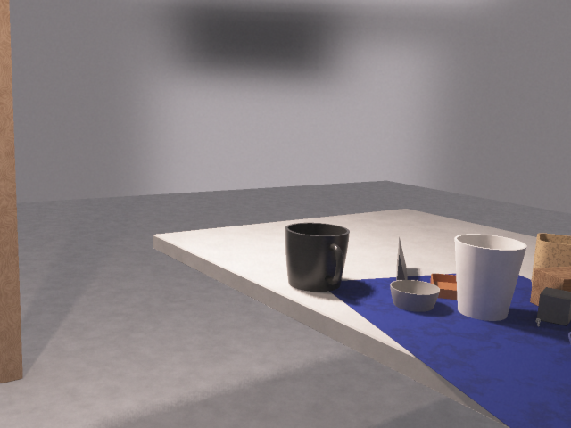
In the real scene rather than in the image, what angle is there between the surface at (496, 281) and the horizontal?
82 degrees

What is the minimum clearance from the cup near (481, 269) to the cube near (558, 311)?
3.2 centimetres

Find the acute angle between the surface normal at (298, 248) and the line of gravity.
86 degrees

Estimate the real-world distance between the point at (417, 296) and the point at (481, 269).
8.9 centimetres

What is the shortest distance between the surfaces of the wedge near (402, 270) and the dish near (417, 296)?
3.1 centimetres

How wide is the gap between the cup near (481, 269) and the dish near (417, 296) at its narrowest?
2.2 centimetres

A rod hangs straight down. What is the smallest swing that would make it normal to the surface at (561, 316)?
90 degrees

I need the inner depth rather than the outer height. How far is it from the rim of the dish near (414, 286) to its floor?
2.0 centimetres

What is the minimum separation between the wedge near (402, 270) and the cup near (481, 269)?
8.4 centimetres

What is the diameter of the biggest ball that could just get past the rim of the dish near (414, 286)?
6.5 centimetres

